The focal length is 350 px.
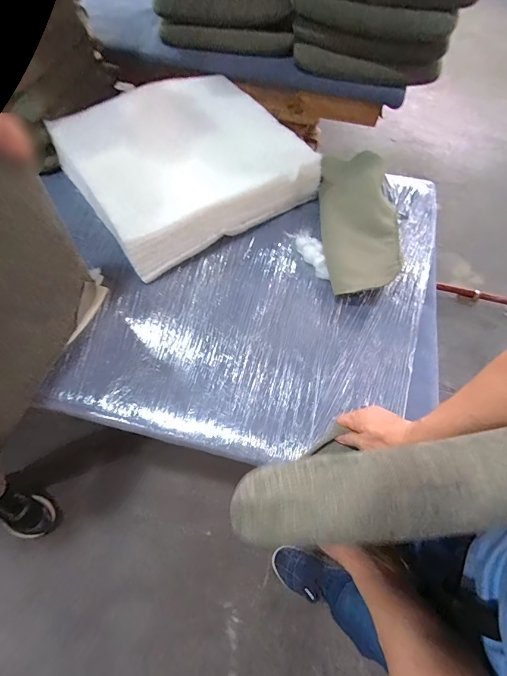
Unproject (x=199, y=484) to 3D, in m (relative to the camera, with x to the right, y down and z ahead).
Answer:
(-0.183, 0.493, 1.162)

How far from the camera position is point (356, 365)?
72.8 cm

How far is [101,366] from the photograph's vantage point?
0.709 m

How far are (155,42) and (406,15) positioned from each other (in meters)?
0.792

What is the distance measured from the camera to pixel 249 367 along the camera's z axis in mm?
723

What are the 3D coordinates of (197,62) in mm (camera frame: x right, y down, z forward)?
(-182, -891, 1120)

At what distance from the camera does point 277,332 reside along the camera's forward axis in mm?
770

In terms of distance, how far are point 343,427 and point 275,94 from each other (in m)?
1.131

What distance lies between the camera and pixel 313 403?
0.692 metres

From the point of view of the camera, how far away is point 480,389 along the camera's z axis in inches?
15.75

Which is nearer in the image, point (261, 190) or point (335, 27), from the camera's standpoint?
point (261, 190)

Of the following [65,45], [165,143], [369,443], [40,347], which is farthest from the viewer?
[65,45]

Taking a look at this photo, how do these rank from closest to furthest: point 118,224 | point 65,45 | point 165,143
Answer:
point 118,224 < point 165,143 < point 65,45

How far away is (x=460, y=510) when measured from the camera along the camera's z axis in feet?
0.793

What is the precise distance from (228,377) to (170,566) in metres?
0.761

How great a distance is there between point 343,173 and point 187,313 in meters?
0.552

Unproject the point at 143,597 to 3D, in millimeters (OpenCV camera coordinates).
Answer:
(-328, 770, 1027)

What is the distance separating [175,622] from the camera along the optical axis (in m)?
1.010

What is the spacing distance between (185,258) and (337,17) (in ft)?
2.552

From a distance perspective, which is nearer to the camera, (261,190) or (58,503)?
(261,190)

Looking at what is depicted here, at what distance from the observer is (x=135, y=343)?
2.426ft

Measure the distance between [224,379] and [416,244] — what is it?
608 mm

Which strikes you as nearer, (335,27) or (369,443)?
(369,443)
